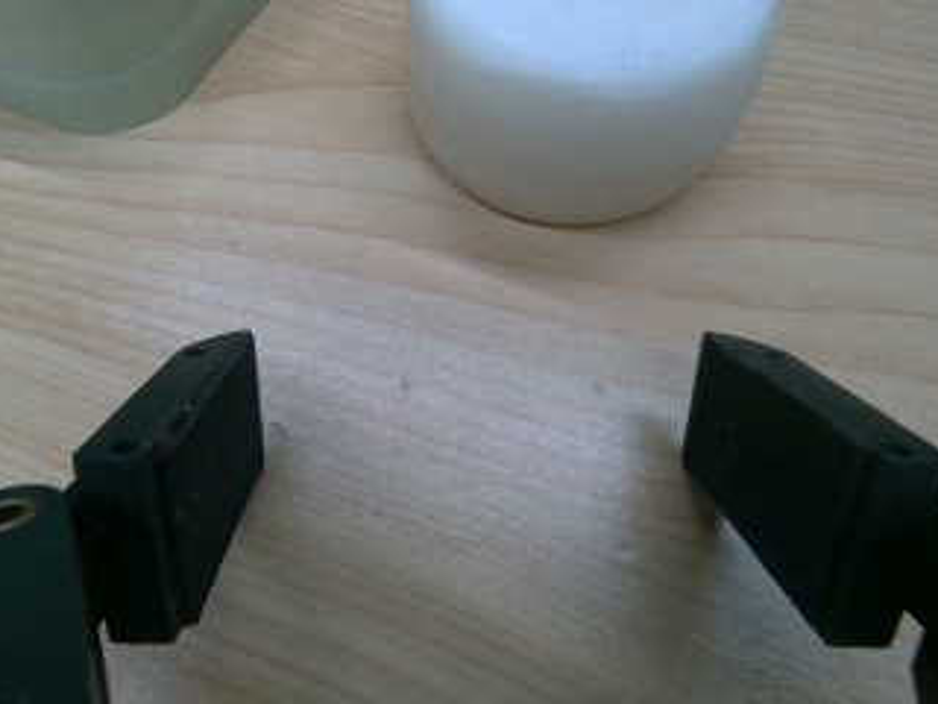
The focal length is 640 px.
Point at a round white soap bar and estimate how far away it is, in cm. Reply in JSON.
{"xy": [578, 98], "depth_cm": 9.9}
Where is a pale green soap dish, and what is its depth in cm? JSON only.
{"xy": [86, 66], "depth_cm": 12.7}
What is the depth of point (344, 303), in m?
0.120
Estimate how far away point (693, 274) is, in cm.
12.3
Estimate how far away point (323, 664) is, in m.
0.091
